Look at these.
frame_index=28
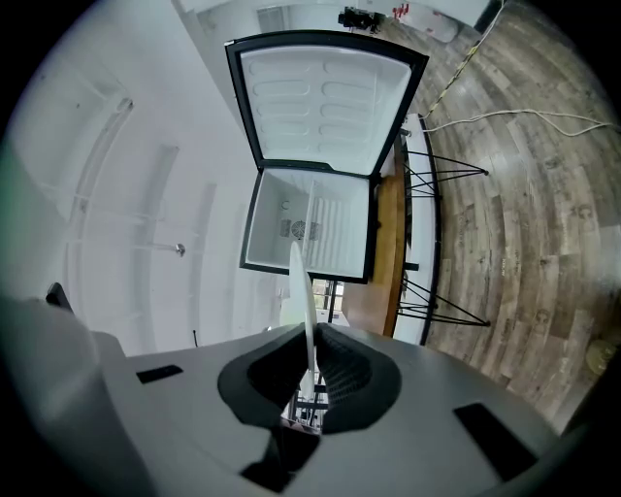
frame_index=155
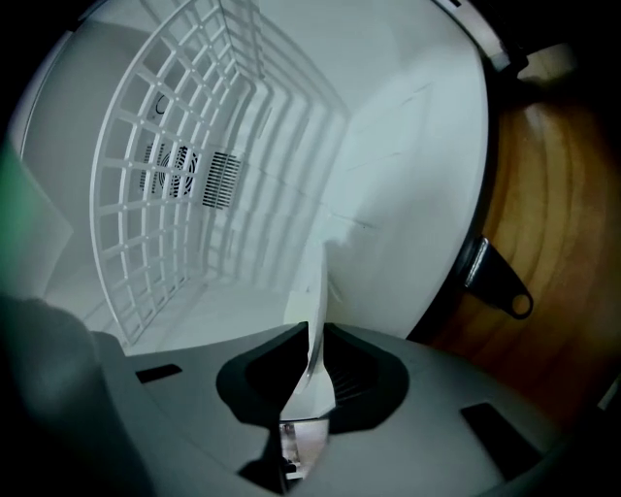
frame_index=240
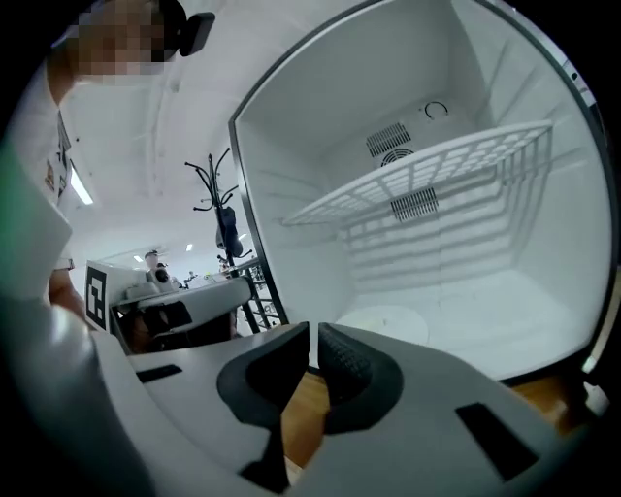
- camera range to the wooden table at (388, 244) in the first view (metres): 0.51
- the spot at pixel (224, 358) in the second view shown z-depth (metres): 0.05
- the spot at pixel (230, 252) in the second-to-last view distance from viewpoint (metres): 0.24
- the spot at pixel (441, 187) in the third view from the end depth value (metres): 1.15
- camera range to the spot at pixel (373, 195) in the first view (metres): 0.65
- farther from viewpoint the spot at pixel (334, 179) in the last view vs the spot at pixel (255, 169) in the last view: spot at pixel (334, 179) in the last view
